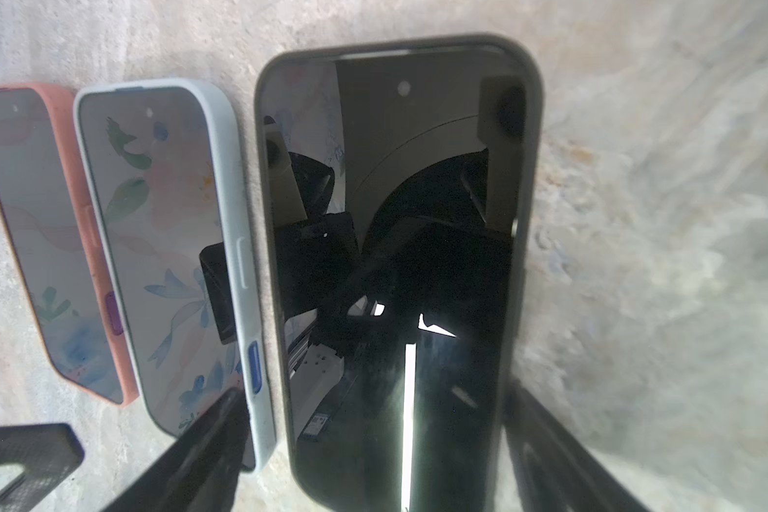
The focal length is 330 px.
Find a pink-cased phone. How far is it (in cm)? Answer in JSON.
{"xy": [21, 116], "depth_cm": 13.8}
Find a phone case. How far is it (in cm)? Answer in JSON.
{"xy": [74, 352], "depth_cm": 17.6}
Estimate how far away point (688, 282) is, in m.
0.07
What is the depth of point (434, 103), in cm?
8.0
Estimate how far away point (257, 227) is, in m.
0.12
